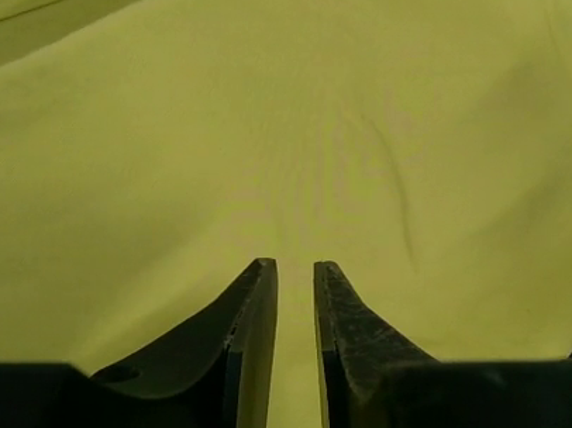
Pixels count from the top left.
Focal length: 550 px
Give me the depth of the cloth at column 352, row 75.
=> 21.2 cm
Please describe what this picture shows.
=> The picture shows two dark gripper fingers in front of a yellowish-green cloth with soft folds that fills most of the view.
For this image, determine the depth of the spot at column 116, row 173.
=> 17.6 cm
Is it the spot at column 2, row 152 or the spot at column 365, row 289 that's farther from the camera?
=> the spot at column 365, row 289
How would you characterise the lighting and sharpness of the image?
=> Rather dim and slightly soft.
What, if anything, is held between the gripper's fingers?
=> Nothing appears to be held between the gripper's fingers.
Distance of the spot at column 109, row 102 from camera < 34 cm? Reply YES or NO.
=> YES
